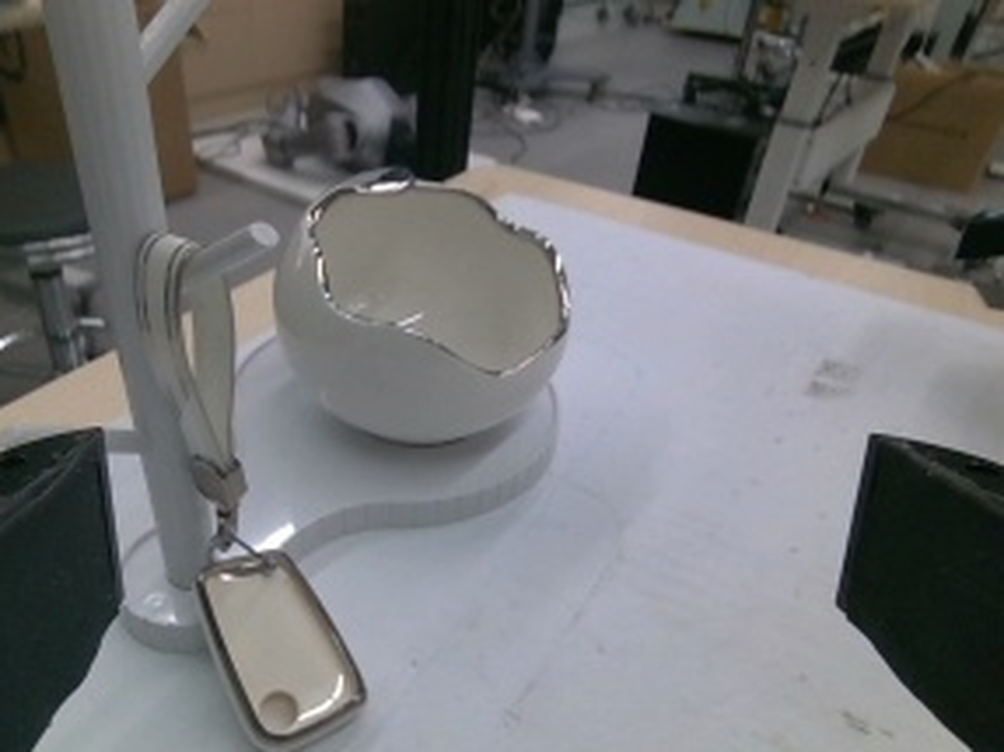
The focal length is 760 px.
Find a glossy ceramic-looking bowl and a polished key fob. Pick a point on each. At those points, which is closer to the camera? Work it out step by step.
Glossy ceramic-looking bowl: pixel (421, 288), depth ≈ 38.5 cm
Polished key fob: pixel (295, 690), depth ≈ 24.7 cm
Depths: 24.7 < 38.5
Answer: polished key fob
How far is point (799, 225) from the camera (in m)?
2.248
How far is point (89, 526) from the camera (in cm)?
8.2
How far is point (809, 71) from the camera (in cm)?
168.8
